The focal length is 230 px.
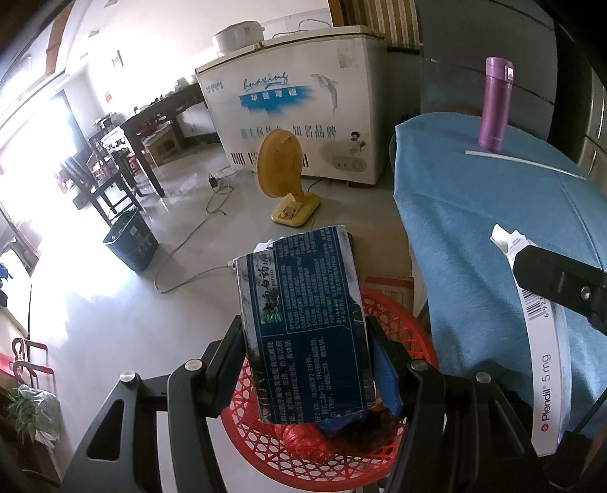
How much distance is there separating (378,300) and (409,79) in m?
1.465

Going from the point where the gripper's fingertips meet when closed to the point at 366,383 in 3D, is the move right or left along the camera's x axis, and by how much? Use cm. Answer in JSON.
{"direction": "right", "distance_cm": 2.8}

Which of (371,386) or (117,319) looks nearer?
(371,386)

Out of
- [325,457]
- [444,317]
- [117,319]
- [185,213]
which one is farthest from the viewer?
[185,213]

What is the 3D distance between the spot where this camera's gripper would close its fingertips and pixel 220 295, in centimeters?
91.7

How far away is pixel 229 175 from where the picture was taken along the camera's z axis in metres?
1.645

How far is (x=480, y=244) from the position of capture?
0.683ft

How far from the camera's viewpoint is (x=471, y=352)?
181 millimetres

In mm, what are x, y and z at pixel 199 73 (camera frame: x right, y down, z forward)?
(-622, -1126, 957)

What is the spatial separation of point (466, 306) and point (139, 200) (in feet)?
8.230

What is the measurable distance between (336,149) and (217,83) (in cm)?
82.2

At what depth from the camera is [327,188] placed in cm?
128.8

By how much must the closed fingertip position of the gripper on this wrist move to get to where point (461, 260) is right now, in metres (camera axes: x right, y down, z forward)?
(0.168, -0.034, 0.074)

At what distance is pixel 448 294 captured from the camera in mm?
216

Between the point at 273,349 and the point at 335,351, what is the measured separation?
0.027m

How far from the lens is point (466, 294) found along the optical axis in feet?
0.627

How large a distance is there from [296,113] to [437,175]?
0.969m

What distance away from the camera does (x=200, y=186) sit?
1645mm

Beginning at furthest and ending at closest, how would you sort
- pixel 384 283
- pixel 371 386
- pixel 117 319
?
pixel 117 319
pixel 384 283
pixel 371 386

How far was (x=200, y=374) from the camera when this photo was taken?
72 millimetres

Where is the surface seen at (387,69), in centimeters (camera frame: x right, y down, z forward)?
(45.4, -102.3, 87.6)

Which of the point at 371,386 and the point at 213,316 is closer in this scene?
the point at 371,386

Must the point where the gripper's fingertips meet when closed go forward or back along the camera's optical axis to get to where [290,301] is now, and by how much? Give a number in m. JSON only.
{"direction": "back", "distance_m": 0.030}

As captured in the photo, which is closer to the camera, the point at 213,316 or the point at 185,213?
the point at 213,316

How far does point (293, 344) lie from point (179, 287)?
1134 mm

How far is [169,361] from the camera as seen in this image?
806mm

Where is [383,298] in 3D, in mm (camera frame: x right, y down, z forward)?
(92, 44, 252)
